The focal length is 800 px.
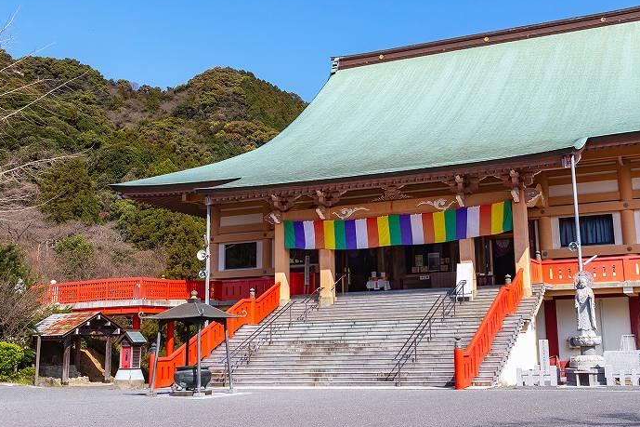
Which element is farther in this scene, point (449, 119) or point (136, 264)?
point (136, 264)

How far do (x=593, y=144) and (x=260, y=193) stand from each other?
942cm

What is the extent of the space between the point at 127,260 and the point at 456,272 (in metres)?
25.4

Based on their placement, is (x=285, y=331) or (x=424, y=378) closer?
(x=424, y=378)

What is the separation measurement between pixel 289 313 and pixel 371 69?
45.5 ft

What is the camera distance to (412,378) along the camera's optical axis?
56.1 ft

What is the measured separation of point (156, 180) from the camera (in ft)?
85.1

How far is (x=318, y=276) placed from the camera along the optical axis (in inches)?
1043

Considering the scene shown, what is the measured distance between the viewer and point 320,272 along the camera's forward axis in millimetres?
24295

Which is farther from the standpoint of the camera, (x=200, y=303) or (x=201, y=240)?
(x=201, y=240)

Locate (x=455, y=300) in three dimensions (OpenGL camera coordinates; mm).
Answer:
(3590, -2300, -21156)

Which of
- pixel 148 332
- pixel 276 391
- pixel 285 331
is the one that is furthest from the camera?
pixel 148 332

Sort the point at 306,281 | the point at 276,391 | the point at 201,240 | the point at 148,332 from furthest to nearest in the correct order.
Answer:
the point at 201,240 → the point at 148,332 → the point at 306,281 → the point at 276,391

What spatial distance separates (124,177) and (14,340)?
30567 millimetres

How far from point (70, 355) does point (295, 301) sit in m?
7.31

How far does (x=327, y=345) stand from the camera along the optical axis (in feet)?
65.2

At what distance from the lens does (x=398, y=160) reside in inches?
901

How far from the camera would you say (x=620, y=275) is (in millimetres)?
20661

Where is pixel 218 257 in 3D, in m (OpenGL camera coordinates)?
(-3.52, -1.50, -28.41)

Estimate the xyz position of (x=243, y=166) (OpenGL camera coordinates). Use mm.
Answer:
(-2520, 1557, -26751)

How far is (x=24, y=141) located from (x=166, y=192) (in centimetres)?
3327

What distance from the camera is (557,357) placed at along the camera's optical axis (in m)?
22.0

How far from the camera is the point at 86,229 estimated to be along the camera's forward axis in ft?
151
